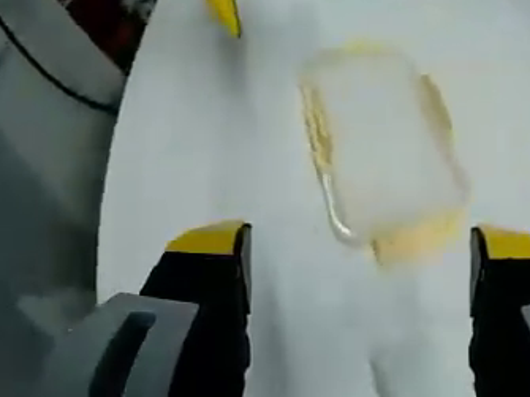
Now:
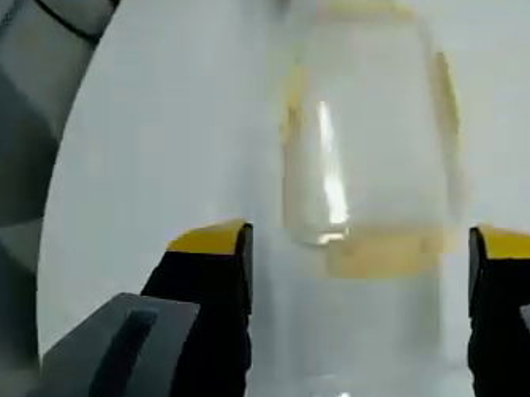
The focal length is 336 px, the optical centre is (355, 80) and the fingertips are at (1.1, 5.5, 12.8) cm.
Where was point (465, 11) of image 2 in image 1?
[433, 40]
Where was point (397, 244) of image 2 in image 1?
[424, 229]
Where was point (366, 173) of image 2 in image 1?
[384, 178]
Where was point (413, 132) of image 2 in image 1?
[415, 141]
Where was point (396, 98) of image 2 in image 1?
[395, 117]
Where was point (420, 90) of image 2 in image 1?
[413, 108]
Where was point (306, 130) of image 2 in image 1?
[335, 153]
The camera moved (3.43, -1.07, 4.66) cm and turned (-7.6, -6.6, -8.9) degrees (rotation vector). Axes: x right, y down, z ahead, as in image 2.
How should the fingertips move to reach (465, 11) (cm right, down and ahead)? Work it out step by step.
In image 1: (433, 40)
Lens distortion: too large to triangulate
Estimated depth ≈ 28.9 cm
Right of the camera ≈ 10.0 cm
Down from the camera ≈ -6.3 cm
Offset = (right, down, depth) - fingertips = (10.0, -6.3, 28.9) - (1.1, 5.5, 12.8) = (8.9, -11.8, 16.1) cm
Between the fingers? no
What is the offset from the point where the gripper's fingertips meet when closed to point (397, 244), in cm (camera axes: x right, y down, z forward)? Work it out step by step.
In image 1: (424, 229)
Lens distortion: large, but it has little effect on this depth
Without the rotation = (424, 229) rotated by (7.6, 6.6, 8.9) degrees = (441, 193)
Parallax in y = 193 - 244 = -51 px
Pixels from centre = 193 - 80 = 113 px
Depth = (focal length · move down - pixels from centre · move ahead) / parallax = (336 · (-1.07) - 113 · 4.66) / (-51) = (-359.52 - 526.58) / (-51) = -886.1 / (-51) = 17.4 cm
Right of the camera ≈ 2.4 cm
Down from the camera ≈ 9.3 cm
Offset = (right, down, depth) - fingertips = (2.4, 9.3, 17.4) - (1.1, 5.5, 12.8) = (1.3, 3.8, 4.6) cm
Between the fingers? no
